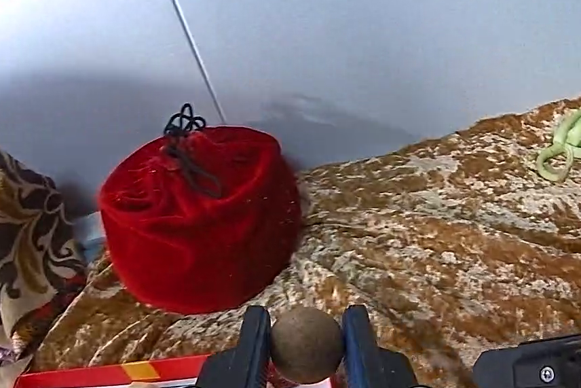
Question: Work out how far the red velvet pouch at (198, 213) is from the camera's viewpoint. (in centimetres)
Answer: 28.6 cm

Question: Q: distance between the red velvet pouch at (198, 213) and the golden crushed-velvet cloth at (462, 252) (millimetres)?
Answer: 193 mm

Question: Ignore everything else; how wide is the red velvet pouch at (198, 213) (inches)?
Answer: 6.7 in

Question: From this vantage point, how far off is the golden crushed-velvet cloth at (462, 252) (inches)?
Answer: 11.5 in

